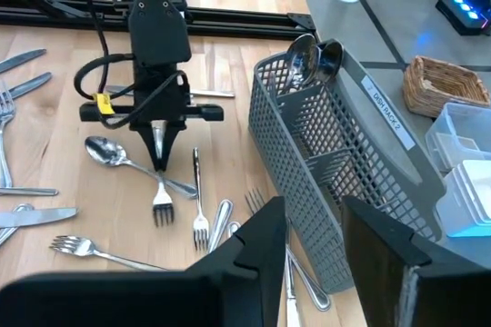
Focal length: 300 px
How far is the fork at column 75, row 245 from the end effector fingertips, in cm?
38.7 cm.
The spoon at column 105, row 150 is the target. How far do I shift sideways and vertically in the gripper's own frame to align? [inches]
Left by 10.9 in, down by 3.2 in.
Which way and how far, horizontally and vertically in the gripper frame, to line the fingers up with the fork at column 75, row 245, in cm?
Left by 27.6 cm, down by 17.2 cm.
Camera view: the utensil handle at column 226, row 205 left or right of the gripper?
Left.
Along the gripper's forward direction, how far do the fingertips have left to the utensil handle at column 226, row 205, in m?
0.291 m.
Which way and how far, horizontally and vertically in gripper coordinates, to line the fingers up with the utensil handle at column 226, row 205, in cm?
Left by 9.8 cm, down by 15.9 cm.
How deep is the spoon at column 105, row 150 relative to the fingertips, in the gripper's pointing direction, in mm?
316 mm.
